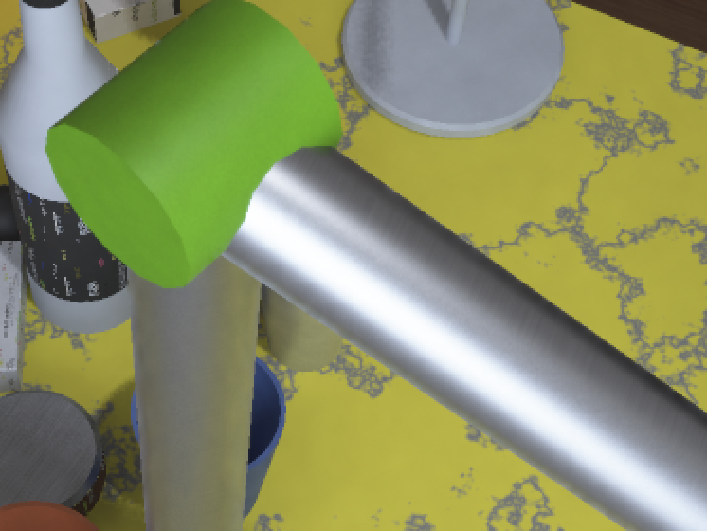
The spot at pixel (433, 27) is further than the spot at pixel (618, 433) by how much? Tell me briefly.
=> Just about 674 millimetres.
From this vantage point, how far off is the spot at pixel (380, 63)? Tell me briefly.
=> Close to 1095 millimetres.
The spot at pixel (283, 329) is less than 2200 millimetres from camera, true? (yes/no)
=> Yes.
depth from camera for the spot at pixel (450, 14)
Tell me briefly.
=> Roughly 1088 millimetres.
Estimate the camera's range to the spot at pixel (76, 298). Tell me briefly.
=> Roughly 947 millimetres from the viewpoint.
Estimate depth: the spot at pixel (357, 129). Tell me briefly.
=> 1082 millimetres, roughly.
